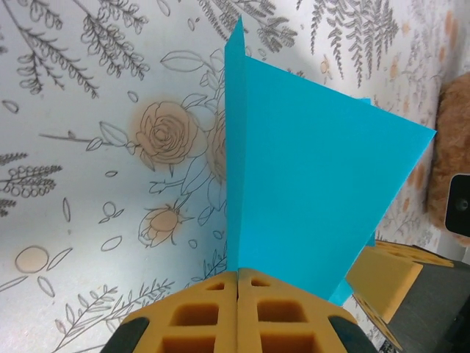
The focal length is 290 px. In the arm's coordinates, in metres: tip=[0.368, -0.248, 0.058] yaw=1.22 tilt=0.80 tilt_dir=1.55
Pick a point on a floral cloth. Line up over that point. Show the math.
Floral cloth: pixel (113, 174)
Spot straight below the gripper: (161, 241)
Offset right in the image: about -0.018 m
Offset up in the image: about 0.033 m
Image right, in the arm's axes = (cos(yaw), sin(yaw)) = (cos(1.22), sin(1.22)) = (0.344, 0.939)
Image up, in the arm's axes = (-sin(yaw), cos(yaw)) = (-0.939, 0.344)
Move = offset right * image right + offset up * image up = -0.018 * (0.344, 0.939) + 0.033 * (-0.939, 0.344) = (-0.037, -0.006) m
Goal = tip + move = (0.368, -0.248) + (-0.037, -0.006) = (0.331, -0.254) m
Distance to move = sqrt((-0.037)^2 + (-0.006)^2) = 0.037 m
Already lined up (within 0.02 m)? 0.037 >= 0.02, so no
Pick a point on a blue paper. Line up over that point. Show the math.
Blue paper: pixel (320, 161)
Spot straight below the gripper: (161, 241)
Offset right in the image: about 0.047 m
Offset up in the image: about 0.035 m
Image right, in the arm's axes = (cos(yaw), sin(yaw)) = (cos(1.22), sin(1.22)) = (0.344, 0.939)
Image up, in the arm's axes = (-sin(yaw), cos(yaw)) = (-0.939, 0.344)
Move = offset right * image right + offset up * image up = 0.047 * (0.344, 0.939) + 0.035 * (-0.939, 0.344) = (-0.017, 0.056) m
Goal = tip + move = (0.368, -0.248) + (-0.017, 0.056) = (0.351, -0.192) m
Distance to move = sqrt((-0.017)^2 + 0.056^2) = 0.059 m
Already lined up (within 0.02 m)? 0.059 >= 0.02, so no
